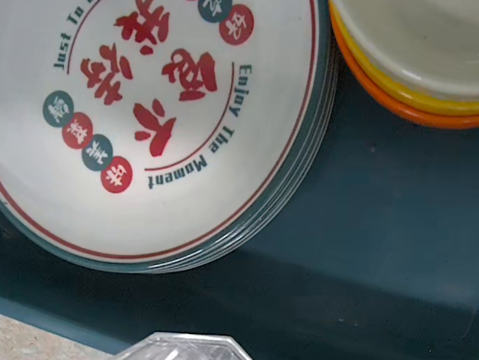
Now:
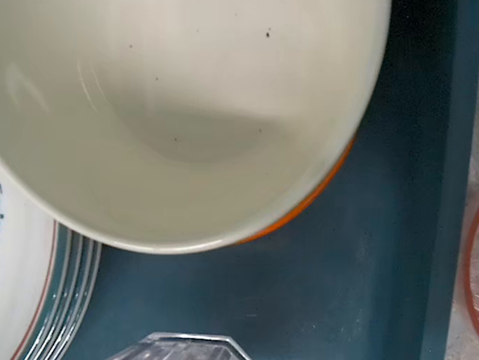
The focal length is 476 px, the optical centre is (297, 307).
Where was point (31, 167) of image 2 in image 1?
[359, 10]
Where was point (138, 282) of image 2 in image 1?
[332, 175]
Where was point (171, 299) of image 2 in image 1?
[360, 194]
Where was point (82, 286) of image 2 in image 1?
[307, 156]
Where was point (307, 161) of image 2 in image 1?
out of view
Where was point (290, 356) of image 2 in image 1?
[458, 260]
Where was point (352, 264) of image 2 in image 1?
out of view
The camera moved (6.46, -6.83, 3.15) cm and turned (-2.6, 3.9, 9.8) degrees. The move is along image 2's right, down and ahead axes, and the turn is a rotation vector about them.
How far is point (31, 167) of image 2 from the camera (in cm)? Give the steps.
Same point in image 1: (359, 10)
Lens distortion: small, but non-square pixels can throw off triangulation
Depth ~ 12.7 cm
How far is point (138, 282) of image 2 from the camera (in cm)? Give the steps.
Same point in image 1: (332, 175)
Lens distortion: small, but non-square pixels can throw off triangulation
Depth ~ 22.4 cm
